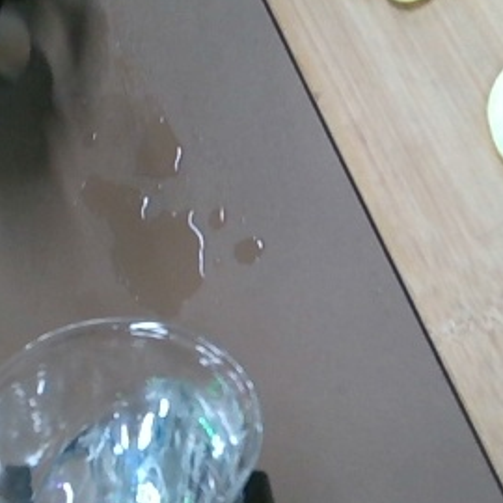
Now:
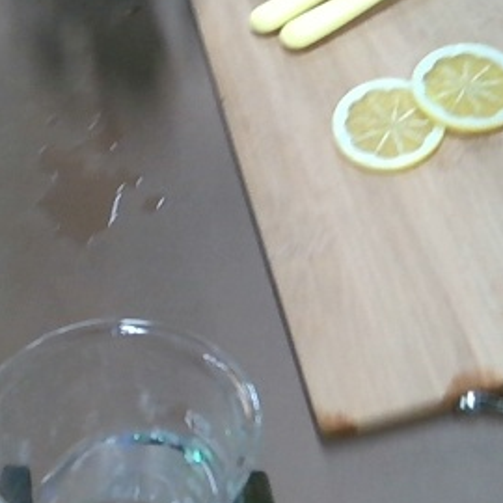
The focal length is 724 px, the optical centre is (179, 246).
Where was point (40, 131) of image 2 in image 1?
[74, 156]
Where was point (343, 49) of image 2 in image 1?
out of view
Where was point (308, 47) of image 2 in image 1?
out of view
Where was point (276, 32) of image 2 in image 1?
out of view
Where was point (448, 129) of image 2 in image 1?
out of view
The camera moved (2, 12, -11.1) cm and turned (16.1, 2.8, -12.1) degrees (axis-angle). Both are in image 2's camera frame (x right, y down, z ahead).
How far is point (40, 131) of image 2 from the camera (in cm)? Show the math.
In image 1: (74, 156)
Lens distortion: small
Without the rotation = (74, 156) rotated by (-16.1, -2.8, 12.1) degrees = (37, 335)
Shift in y = 335 − 131 = 204 px
Pixels from centre = 335 − 246 = 89 px
Depth = (focal length × move down − pixels from centre × move ahead) / shift = (724 × 12 − 89 × (-11.1)) / 204 = (8688 − (-987.9)) / 204 = 9675.9 / 204 = 47.4 cm
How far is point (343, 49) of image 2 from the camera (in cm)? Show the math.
In image 1: out of view, so can't triangulate
Depth by eye ≈ 41.2 cm
